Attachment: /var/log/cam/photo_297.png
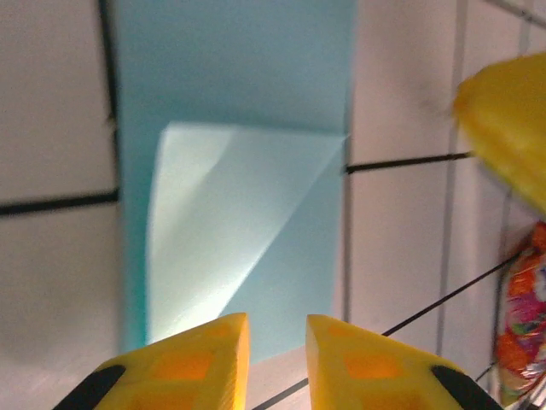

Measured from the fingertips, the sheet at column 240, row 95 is 80 mm away.
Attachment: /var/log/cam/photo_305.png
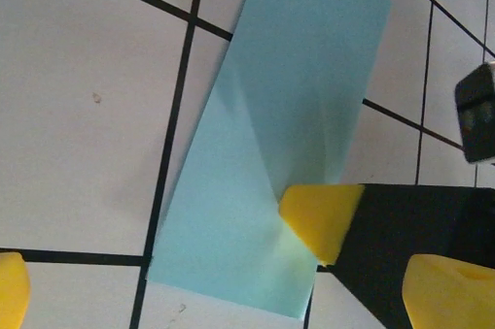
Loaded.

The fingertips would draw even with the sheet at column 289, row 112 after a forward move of 111 mm.
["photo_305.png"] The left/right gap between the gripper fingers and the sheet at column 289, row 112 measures 38 mm to the right.
